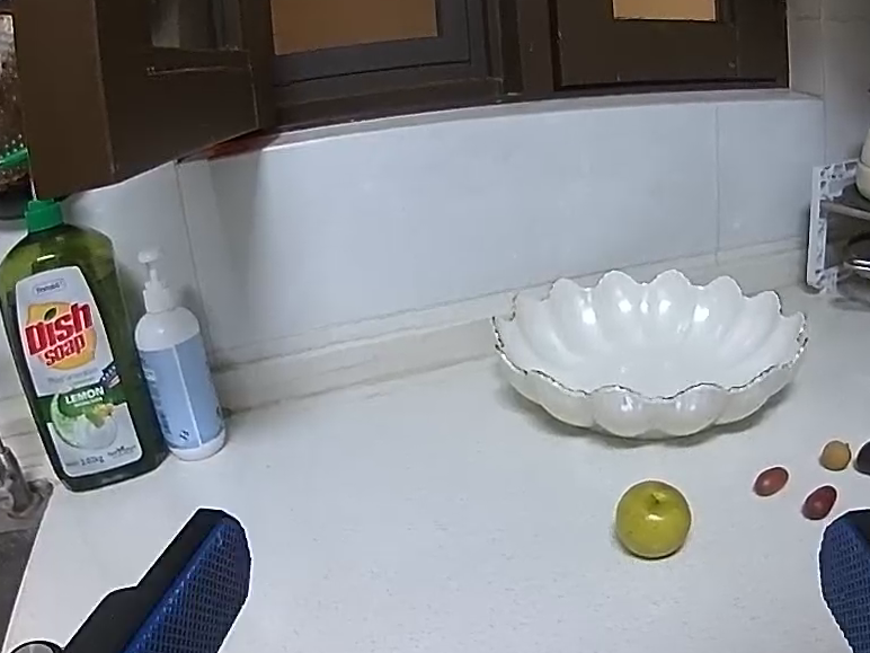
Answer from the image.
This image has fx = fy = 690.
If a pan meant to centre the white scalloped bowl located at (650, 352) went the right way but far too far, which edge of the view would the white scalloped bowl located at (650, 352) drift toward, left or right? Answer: Left
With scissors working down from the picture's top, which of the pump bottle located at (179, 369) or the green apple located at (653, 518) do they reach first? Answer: The pump bottle
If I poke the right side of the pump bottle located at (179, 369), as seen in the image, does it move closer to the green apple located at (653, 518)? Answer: No
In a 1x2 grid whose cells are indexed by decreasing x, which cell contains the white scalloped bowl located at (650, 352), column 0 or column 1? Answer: Column 0
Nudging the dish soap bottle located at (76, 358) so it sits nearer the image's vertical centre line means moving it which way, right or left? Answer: Right
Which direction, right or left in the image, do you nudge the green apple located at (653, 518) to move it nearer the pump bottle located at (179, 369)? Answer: Left
